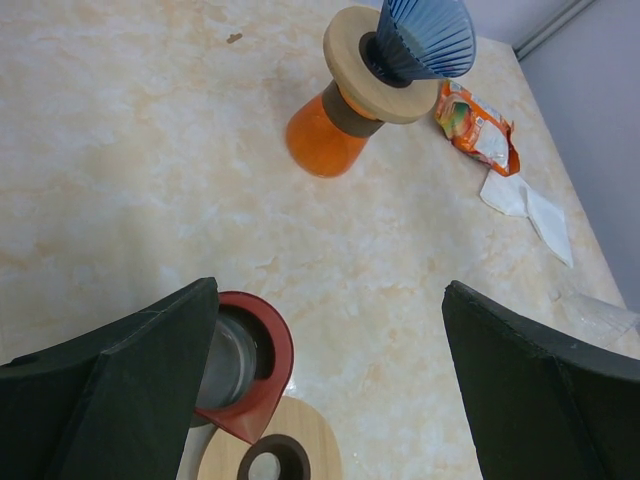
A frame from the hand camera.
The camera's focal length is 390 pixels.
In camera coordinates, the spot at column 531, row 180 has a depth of 67 centimeters.
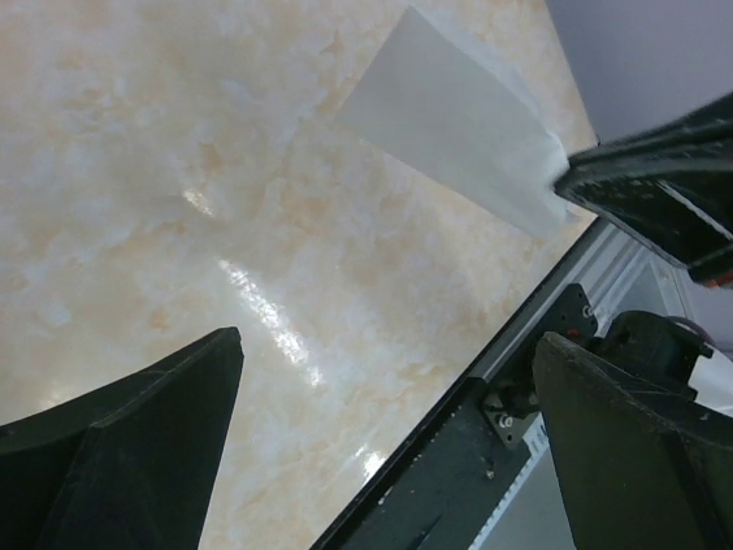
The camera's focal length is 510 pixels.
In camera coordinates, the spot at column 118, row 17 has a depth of 31 centimeters.
